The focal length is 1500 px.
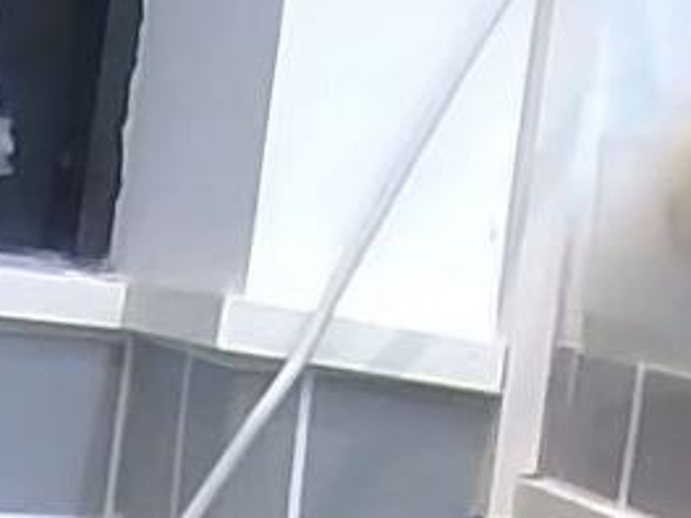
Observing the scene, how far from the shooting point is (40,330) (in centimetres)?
81.7

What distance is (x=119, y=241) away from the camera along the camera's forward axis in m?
0.91

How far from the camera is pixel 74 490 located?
825 mm

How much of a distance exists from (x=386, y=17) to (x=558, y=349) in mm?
190

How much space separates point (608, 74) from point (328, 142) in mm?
170

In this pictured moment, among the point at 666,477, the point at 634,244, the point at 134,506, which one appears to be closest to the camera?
the point at 666,477

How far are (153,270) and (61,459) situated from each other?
117 mm

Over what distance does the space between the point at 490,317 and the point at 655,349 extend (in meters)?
0.09

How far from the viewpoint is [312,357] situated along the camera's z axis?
0.66 meters

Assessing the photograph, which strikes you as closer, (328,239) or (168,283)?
(328,239)

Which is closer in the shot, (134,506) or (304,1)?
(304,1)

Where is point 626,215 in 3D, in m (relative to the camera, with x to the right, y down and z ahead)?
(0.138, -0.021, 0.728)

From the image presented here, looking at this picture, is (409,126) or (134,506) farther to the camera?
(134,506)

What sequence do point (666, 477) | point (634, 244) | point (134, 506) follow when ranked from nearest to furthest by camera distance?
1. point (666, 477)
2. point (634, 244)
3. point (134, 506)

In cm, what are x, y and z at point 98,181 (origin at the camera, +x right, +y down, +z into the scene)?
(-15.2, -4.8, 93.2)

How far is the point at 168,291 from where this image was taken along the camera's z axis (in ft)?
2.78

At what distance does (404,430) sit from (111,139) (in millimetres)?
295

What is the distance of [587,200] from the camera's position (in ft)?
2.42

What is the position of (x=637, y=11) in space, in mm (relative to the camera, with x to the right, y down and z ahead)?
(150, -127, 762)

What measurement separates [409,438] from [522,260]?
105 mm

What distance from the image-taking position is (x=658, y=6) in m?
0.77

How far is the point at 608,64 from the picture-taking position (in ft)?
2.46

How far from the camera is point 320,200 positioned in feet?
2.17
